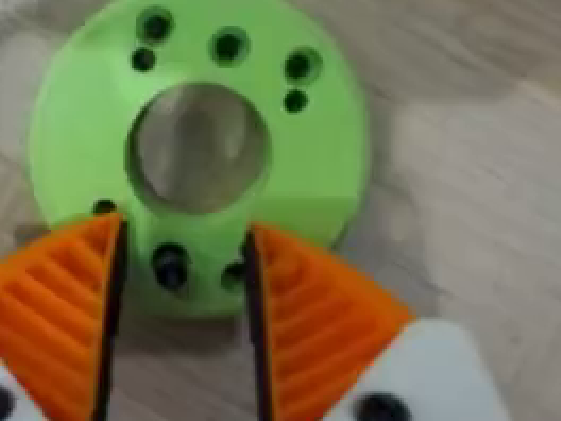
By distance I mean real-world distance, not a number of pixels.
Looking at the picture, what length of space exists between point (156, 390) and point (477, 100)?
0.12 m

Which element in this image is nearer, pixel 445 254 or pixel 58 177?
pixel 58 177

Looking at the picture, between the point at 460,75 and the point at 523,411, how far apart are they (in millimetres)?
102

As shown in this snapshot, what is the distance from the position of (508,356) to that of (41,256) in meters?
0.14

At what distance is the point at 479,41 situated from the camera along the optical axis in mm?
220

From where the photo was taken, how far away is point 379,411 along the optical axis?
0.431 ft

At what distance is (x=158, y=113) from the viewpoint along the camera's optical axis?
211 millimetres

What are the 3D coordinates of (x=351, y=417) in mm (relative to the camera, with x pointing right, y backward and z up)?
(11, -129, -34)

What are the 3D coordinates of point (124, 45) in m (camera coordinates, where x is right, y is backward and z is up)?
(-0.041, -0.199, 0.043)

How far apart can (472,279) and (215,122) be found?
8.7 centimetres

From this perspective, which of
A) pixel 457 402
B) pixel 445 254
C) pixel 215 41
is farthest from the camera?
pixel 445 254

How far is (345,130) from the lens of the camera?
0.20m

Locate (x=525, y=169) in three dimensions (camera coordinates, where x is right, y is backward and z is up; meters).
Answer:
(0.067, -0.229, 0.012)

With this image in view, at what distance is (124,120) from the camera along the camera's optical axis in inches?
7.95

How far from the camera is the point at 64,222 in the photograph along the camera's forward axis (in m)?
0.20

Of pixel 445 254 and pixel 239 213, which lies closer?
pixel 239 213

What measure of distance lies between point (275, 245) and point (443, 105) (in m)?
0.07

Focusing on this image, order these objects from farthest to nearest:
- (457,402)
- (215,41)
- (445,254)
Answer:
(445,254)
(215,41)
(457,402)

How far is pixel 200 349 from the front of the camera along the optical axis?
228 mm

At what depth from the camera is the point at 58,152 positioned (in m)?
0.20

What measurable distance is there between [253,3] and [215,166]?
0.05 m

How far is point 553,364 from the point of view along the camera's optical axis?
242 millimetres

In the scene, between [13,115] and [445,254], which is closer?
[13,115]
